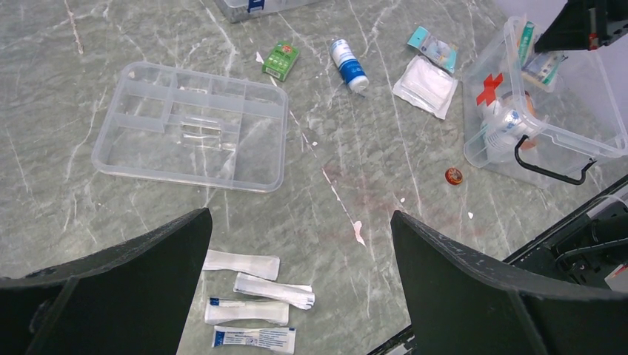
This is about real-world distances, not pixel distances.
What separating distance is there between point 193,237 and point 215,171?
0.270 meters

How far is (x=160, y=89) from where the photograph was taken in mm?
415

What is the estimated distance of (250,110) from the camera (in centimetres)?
43.7

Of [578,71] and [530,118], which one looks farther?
[578,71]

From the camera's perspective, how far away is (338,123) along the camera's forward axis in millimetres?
466

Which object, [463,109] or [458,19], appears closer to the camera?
[463,109]

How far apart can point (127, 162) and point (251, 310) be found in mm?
219

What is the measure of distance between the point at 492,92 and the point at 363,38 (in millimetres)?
232

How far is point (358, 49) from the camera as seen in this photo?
544mm

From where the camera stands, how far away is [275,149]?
42.1cm

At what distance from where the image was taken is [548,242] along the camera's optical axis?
46.7 centimetres

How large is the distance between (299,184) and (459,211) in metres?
0.233

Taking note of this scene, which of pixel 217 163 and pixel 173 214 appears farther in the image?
pixel 217 163

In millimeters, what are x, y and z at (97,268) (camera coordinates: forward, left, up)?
(78, 53, -22)

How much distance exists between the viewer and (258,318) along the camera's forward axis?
1.062ft

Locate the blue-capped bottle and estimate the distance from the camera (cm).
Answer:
(347, 64), 48.2 cm

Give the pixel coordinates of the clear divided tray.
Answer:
(189, 180)

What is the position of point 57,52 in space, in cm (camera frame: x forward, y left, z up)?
(40.3, 32.7, 16.3)

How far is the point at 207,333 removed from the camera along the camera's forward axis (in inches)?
12.34
